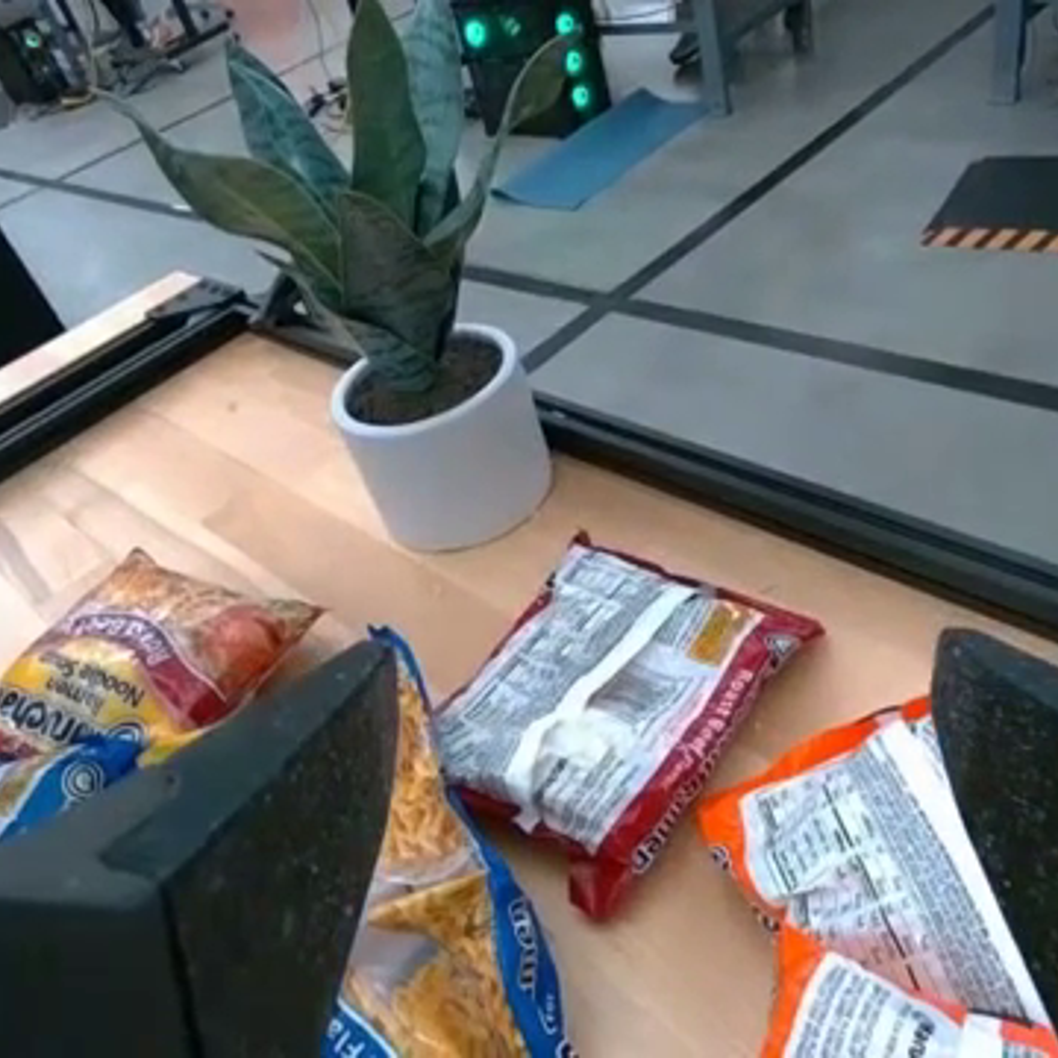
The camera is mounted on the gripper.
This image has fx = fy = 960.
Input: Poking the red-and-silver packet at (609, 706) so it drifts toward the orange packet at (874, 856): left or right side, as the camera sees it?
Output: left
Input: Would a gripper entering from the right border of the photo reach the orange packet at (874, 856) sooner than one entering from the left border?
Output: yes
